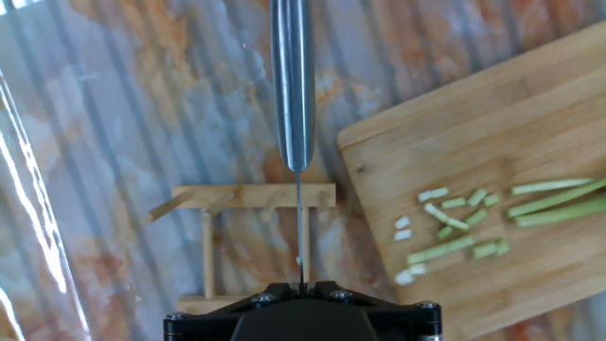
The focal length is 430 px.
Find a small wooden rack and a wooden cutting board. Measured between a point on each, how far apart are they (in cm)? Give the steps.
Small wooden rack: at (211, 199), depth ~ 41.3 cm
Wooden cutting board: at (504, 131), depth ~ 39.7 cm
Gap in the image plane ~ 28.2 cm
Depth gap = 41.3 - 39.7 = 1.6 cm
Total distance = sqrt(gap in the image plane**2 + depth gap**2) = sqrt(28.2**2 + 1.6**2) = 28.2 cm
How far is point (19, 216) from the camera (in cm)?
43.4
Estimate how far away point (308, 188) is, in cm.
40.9
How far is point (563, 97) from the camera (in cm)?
39.2
